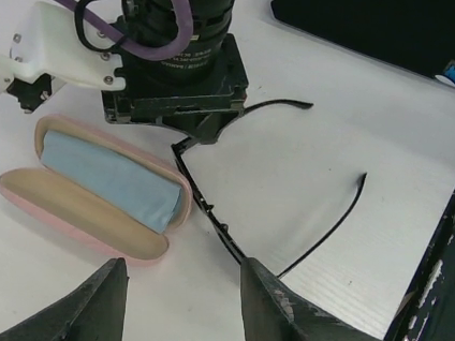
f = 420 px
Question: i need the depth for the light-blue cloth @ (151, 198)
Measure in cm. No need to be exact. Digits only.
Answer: 37

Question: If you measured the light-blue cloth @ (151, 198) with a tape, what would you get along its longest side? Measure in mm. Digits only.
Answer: 134

